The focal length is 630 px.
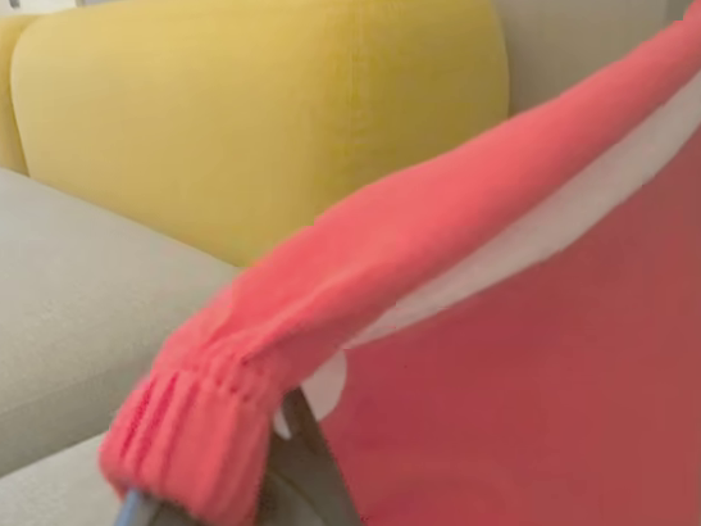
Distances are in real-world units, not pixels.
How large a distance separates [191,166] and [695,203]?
2.465ft

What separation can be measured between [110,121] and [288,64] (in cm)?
48.9

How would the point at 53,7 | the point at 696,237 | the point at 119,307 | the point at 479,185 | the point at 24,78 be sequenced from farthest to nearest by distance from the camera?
the point at 53,7 → the point at 24,78 → the point at 119,307 → the point at 696,237 → the point at 479,185

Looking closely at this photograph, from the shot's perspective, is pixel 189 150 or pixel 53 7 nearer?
pixel 189 150

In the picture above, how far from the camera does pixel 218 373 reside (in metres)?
0.077

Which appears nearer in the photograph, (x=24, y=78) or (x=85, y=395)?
(x=85, y=395)

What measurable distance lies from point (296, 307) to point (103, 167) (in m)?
1.150

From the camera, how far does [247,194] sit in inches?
32.35

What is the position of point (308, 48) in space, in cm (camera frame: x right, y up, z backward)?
(-4.9, 23.7, -71.1)

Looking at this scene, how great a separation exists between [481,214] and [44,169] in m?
1.482

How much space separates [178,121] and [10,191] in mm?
464

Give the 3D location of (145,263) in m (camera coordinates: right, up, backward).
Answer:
(-0.265, 0.000, -0.788)

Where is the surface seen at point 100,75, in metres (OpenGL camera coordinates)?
(-0.434, 0.331, -1.057)

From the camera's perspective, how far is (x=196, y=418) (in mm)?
73

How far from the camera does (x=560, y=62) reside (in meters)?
0.846

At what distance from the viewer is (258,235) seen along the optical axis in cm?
82.3

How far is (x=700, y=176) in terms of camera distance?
0.838 ft

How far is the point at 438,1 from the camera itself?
75.5 cm

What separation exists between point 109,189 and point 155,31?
1.086 feet

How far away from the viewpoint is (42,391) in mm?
548

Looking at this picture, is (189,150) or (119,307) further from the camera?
(189,150)

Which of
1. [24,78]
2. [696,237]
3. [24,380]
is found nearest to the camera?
[696,237]

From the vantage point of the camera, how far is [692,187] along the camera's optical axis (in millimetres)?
252
